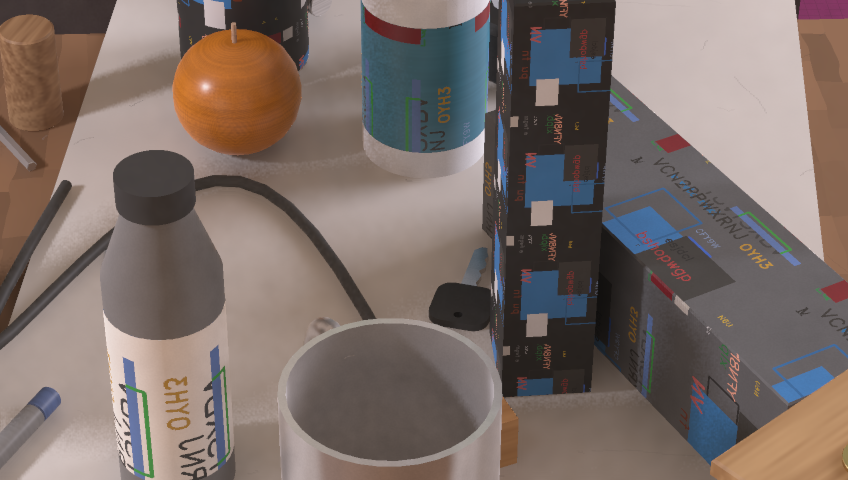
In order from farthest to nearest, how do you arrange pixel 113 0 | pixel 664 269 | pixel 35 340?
pixel 113 0 → pixel 35 340 → pixel 664 269

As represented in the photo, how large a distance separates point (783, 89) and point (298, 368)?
15.84 inches

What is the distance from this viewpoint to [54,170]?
1109mm

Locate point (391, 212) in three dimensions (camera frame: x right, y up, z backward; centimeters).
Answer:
(-1.5, 1.3, -108.0)

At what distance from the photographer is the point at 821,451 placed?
76.8cm

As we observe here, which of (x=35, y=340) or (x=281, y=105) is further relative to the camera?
(x=281, y=105)

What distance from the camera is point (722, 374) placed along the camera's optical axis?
0.91 metres

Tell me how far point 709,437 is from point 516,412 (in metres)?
0.09

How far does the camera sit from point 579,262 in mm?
934

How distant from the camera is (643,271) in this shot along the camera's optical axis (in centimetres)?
94.2

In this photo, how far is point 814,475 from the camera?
75.9 centimetres

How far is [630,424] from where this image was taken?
0.96 m

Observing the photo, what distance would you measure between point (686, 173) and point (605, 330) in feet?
0.25

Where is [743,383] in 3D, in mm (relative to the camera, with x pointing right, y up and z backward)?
(125, -56, -897)

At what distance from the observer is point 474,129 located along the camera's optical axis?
3.603 ft

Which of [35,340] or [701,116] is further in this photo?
[701,116]

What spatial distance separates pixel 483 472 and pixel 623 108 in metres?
0.25
